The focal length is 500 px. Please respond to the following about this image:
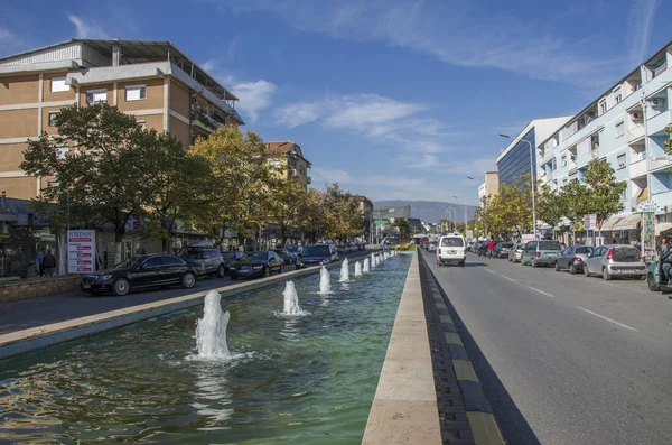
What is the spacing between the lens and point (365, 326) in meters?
10.2

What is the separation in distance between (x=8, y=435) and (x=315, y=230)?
6465 cm

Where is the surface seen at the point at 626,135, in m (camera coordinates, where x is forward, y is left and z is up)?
(39.94, -23.03, 6.92)

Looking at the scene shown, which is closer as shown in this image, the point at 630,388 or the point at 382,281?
the point at 630,388

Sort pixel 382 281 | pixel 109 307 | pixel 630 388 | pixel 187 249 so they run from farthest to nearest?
pixel 187 249 > pixel 382 281 > pixel 109 307 > pixel 630 388

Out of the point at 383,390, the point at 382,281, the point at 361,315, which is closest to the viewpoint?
the point at 383,390

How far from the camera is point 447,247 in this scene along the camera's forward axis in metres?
33.0

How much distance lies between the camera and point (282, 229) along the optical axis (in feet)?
187

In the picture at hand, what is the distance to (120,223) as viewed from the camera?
2448 cm

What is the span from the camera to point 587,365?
677 centimetres

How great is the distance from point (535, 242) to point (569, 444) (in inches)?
1282

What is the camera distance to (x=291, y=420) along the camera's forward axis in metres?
4.85

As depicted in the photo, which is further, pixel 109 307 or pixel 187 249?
pixel 187 249

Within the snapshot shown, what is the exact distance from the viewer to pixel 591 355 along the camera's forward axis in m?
7.34

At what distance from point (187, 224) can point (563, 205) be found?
90.9ft

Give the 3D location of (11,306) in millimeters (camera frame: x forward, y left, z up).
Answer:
(15727, 10116, -2621)

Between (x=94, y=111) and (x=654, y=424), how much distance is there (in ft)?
81.4

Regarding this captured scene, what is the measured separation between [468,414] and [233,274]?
70.6ft

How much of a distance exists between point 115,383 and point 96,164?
19.7 metres

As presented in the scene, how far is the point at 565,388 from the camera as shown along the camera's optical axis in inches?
227

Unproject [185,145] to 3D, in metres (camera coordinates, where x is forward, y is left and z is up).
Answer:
(43.78, 13.08, 6.71)

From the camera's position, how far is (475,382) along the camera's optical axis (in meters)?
5.77

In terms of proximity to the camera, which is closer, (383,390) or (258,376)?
(383,390)
